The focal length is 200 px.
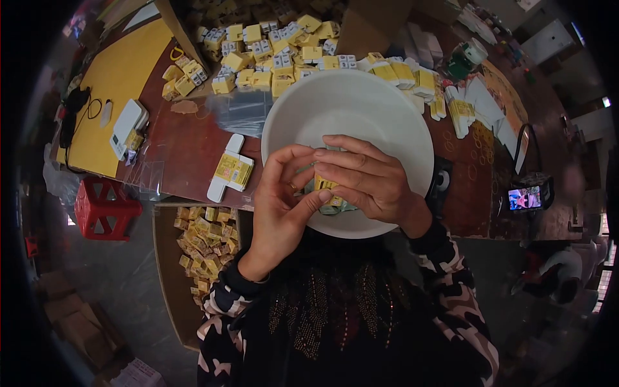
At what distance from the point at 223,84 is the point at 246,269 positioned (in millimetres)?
379

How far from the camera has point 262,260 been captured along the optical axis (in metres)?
0.217

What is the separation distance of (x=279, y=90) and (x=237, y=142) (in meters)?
0.144

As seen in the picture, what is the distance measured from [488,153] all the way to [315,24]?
2.079ft

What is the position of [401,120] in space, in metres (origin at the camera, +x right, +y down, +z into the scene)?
(0.174, -0.155, 0.375)

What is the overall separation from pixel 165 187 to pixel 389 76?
60.9 cm

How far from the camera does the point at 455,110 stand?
433 mm

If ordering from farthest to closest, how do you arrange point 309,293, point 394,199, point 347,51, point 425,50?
point 425,50 > point 347,51 > point 309,293 > point 394,199

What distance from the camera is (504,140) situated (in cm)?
45.0

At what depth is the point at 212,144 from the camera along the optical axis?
1.353 feet

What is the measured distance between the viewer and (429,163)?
0.344 metres

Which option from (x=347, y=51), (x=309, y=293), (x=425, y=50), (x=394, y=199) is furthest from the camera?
(x=425, y=50)

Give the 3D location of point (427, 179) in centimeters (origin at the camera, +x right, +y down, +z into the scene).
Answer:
(20.9, -2.7, 34.3)

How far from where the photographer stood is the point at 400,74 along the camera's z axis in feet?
1.260

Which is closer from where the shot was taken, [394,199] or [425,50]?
[394,199]

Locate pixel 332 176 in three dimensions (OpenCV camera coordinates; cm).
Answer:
(1.4, -1.8, 21.4)

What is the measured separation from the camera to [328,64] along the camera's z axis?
352 mm

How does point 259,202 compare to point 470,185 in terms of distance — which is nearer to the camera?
point 259,202

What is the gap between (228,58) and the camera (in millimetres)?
333

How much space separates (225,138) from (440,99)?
566 millimetres

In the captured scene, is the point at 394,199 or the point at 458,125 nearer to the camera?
the point at 394,199

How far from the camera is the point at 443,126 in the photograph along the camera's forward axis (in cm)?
46.7

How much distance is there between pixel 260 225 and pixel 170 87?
508 millimetres
